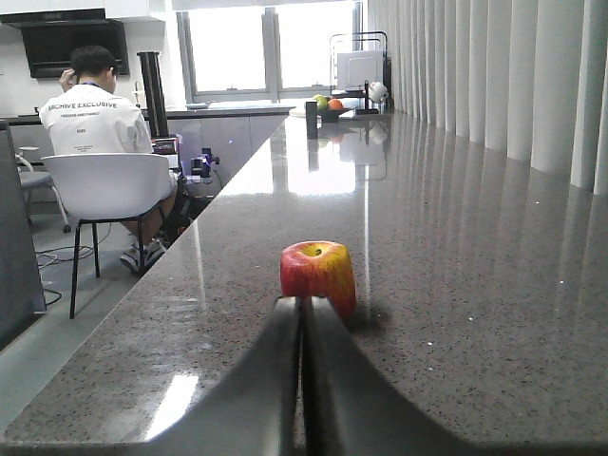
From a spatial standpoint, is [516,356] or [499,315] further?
[499,315]

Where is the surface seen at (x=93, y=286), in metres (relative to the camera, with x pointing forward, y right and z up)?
(2.695, -1.189, -0.418)

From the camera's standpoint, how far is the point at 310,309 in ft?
0.372

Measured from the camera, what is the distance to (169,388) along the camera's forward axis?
0.336 meters

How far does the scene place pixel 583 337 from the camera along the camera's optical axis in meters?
0.372

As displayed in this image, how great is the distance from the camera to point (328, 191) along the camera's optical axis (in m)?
0.908

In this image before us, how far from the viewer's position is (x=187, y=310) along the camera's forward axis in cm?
45.0

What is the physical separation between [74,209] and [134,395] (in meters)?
2.223

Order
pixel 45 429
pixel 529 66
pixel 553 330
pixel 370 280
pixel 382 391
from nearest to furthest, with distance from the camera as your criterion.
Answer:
pixel 382 391, pixel 45 429, pixel 553 330, pixel 370 280, pixel 529 66

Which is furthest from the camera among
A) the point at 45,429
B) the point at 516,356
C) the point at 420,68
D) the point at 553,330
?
the point at 420,68

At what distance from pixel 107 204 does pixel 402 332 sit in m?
2.164

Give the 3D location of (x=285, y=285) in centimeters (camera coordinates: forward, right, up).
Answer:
(39.4, -1.4, -6.1)

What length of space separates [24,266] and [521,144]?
219.6 cm

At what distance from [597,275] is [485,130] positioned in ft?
3.008

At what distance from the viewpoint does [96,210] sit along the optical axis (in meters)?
2.300

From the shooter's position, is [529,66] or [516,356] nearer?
[516,356]

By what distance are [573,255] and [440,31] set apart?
4.731 feet

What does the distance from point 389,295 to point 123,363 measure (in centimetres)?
24.4

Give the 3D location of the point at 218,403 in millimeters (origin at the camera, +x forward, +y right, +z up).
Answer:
(75, -13, -30)

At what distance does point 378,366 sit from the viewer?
36.0 cm

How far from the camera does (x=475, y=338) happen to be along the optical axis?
14.88 inches

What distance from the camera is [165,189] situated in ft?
8.333

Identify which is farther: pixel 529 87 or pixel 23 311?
pixel 23 311
